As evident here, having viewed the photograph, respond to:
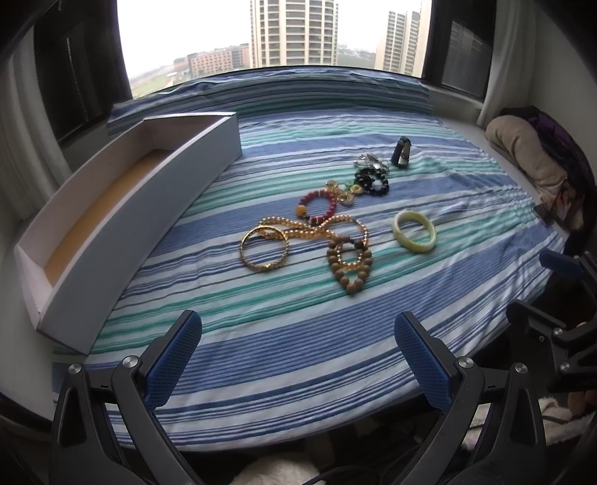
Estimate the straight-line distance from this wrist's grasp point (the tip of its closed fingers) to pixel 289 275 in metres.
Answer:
0.159

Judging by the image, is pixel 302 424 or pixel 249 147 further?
pixel 249 147

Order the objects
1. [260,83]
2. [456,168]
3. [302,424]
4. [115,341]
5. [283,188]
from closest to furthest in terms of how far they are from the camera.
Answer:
[302,424] → [115,341] → [283,188] → [456,168] → [260,83]

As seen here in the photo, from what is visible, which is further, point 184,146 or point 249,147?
point 249,147

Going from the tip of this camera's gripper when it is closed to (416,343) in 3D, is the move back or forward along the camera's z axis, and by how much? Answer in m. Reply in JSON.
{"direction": "back", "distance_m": 0.045}

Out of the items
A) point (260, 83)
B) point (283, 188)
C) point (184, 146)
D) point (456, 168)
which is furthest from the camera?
point (260, 83)

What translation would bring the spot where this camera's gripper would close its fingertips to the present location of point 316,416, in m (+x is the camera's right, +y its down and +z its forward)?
(0.021, 0.135, 0.055)

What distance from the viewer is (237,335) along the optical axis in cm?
23.9

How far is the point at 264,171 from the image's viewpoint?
428 millimetres

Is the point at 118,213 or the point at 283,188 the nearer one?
the point at 118,213

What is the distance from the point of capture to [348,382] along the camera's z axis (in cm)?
20.8

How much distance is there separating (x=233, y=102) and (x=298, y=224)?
0.513 m

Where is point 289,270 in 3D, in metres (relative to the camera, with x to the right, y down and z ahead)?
(-0.009, 0.030, 0.294)

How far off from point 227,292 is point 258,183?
0.218 metres

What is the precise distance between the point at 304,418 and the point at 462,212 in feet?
1.449

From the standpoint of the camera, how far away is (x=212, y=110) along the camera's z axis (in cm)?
57.7

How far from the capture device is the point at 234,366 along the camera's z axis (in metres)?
0.216

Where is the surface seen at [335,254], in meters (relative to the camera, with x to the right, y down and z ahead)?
(0.052, 0.010, 0.304)

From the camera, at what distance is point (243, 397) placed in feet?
0.644

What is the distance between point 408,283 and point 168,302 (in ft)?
1.032

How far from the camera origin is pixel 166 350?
0.251 feet

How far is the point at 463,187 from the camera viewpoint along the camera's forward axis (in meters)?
0.421

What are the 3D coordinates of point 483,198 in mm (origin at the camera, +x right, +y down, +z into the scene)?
(441, -115, 403)

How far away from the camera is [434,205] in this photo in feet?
1.222

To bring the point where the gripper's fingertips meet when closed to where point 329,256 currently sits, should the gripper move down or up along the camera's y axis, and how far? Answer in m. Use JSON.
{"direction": "up", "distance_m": 0.022}

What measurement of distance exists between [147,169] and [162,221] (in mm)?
261

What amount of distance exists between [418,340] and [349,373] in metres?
0.160
